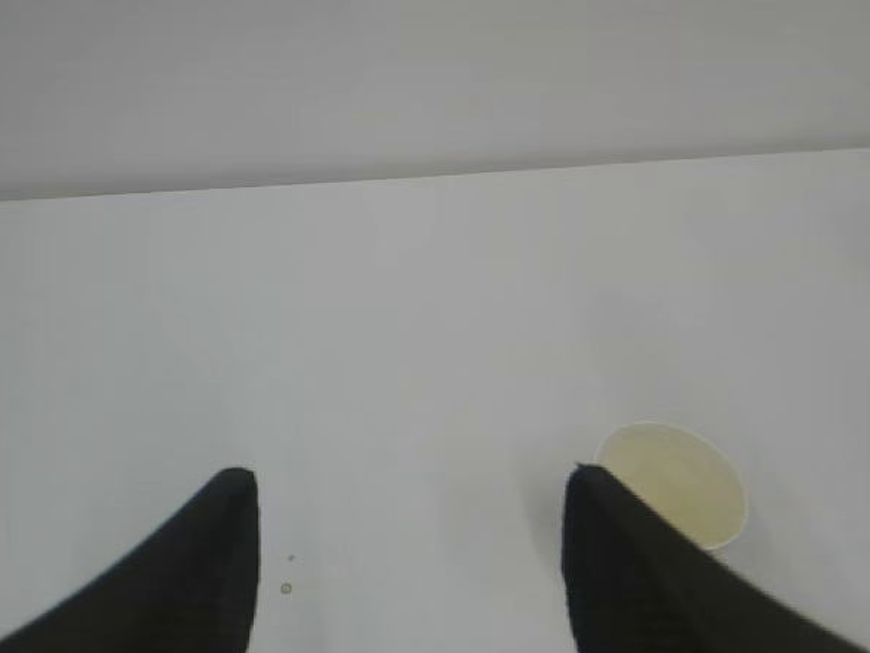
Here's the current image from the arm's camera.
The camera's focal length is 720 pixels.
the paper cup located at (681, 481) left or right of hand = right
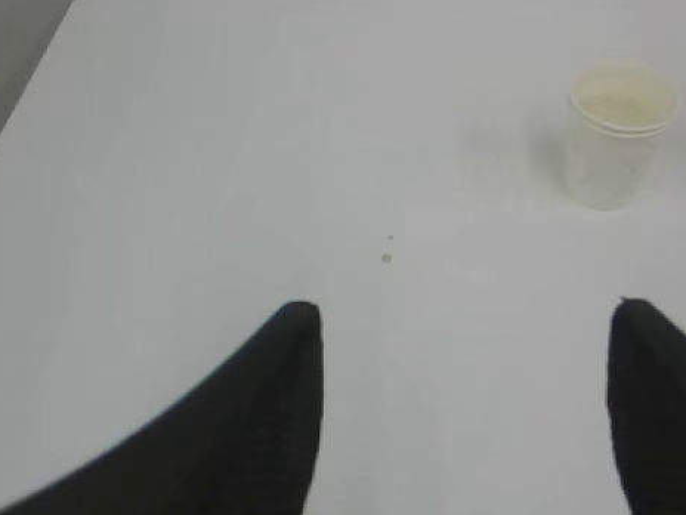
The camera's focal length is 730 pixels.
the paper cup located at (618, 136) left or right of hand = right
